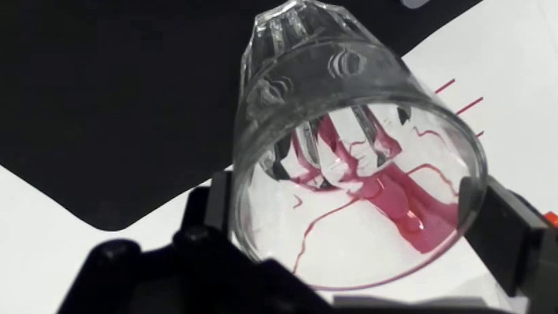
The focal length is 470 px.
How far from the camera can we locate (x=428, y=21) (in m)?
0.299

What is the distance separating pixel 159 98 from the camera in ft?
0.984

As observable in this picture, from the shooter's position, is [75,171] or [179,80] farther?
[75,171]

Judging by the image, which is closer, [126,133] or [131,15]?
[131,15]

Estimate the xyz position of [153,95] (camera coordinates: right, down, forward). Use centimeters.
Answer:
(-8.1, -4.0, 29.8)

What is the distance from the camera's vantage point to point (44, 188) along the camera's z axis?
33.0cm

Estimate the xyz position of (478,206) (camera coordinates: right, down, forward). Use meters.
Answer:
(0.064, 0.016, 0.155)

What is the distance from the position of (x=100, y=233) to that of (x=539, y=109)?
13.85 inches

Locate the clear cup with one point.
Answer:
(317, 69)

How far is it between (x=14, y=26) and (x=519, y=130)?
0.362 metres

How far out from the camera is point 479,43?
319 millimetres

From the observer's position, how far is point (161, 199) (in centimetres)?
35.5

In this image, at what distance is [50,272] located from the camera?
0.388m

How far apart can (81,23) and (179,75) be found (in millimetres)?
64

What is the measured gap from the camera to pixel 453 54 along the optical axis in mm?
321

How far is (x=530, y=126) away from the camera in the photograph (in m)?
0.376

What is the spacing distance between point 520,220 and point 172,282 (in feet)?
0.313
